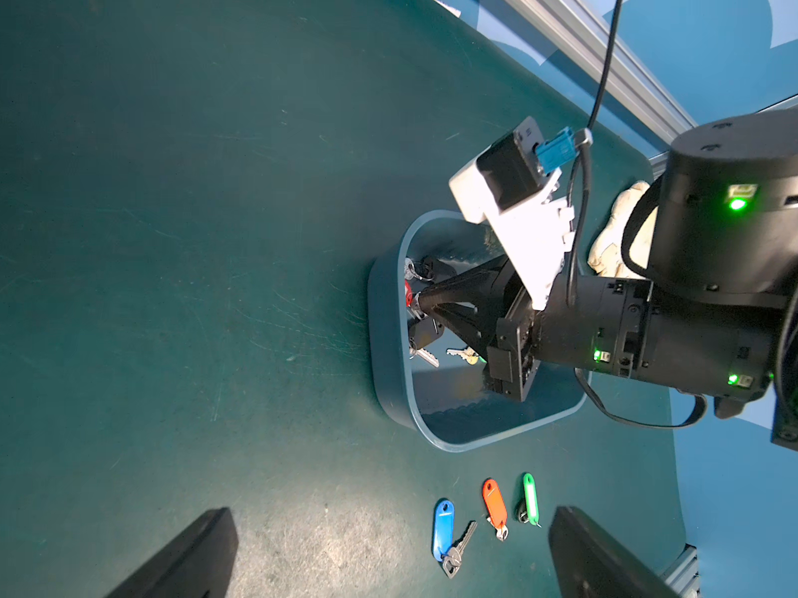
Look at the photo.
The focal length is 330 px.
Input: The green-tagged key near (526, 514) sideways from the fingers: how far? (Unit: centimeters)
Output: Right 14.4 centimeters.
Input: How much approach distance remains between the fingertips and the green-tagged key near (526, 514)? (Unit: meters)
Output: Approx. 0.170 meters.
